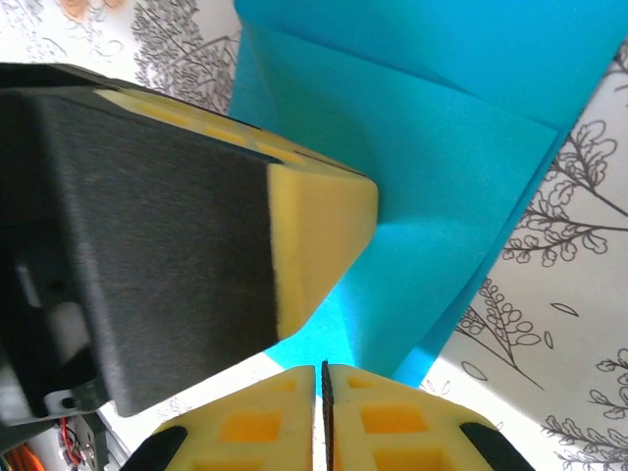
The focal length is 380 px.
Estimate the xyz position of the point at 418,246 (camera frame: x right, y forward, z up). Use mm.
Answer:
(25, 95, -3)

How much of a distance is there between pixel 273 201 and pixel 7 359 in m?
0.056

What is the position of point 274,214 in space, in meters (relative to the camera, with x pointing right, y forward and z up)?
(-0.007, 0.066, 0.004)

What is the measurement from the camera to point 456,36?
0.257ft

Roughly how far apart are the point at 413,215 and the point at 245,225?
4.6cm

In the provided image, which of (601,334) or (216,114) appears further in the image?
(216,114)

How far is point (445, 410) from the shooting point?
66mm

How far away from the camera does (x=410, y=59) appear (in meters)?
0.086

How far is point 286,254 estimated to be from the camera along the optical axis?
7.0 cm

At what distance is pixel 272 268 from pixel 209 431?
0.029 meters

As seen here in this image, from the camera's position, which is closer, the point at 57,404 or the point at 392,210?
the point at 57,404

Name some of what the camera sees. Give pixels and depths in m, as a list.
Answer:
- sheet (461, 167): 0.084 m

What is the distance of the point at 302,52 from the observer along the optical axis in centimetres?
10.4

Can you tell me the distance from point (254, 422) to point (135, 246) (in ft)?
0.125

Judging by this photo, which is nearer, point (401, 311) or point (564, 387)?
point (564, 387)

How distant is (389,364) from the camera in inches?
4.30

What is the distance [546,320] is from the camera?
0.264 ft

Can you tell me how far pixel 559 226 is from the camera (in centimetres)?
7.5
